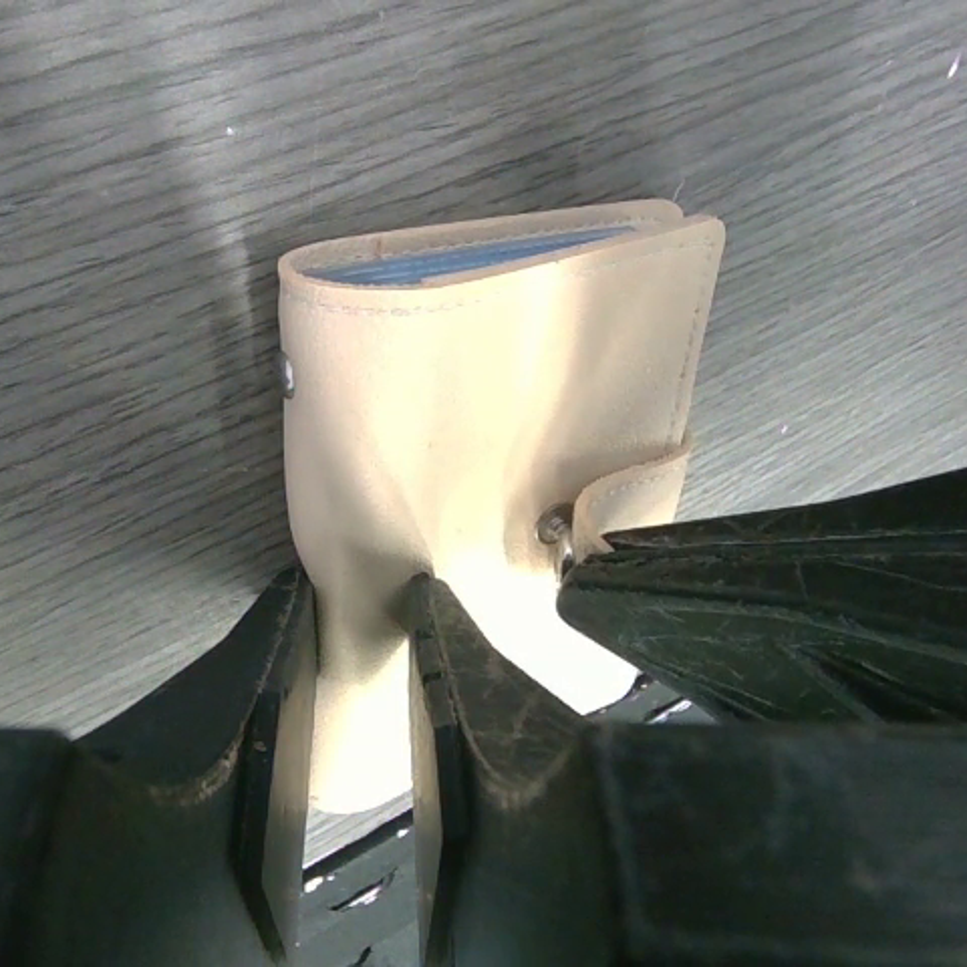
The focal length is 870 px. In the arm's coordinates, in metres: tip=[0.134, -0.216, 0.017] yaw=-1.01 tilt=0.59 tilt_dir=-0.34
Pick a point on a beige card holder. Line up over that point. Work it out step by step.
Beige card holder: pixel (492, 341)
Spot straight below the gripper: (351, 593)
Error right in the image ≈ 0.016 m
Error up in the image ≈ 0.046 m
Image right, in the arm's axes = (cos(yaw), sin(yaw)) = (cos(-1.01), sin(-1.01)) = (0.532, -0.847)
Image up, in the arm's axes = (-sin(yaw), cos(yaw)) = (0.847, 0.532)
Move = error right * image right + error up * image up = 0.016 * (0.532, -0.847) + 0.046 * (0.847, 0.532) = (0.047, 0.011) m
New position = tip + move = (0.134, -0.216) + (0.047, 0.011) = (0.181, -0.205) m
Length of the move = sqrt(0.047^2 + 0.011^2) = 0.048 m
Lined up before moving (within 0.02 m)? 0.048 >= 0.02, so no
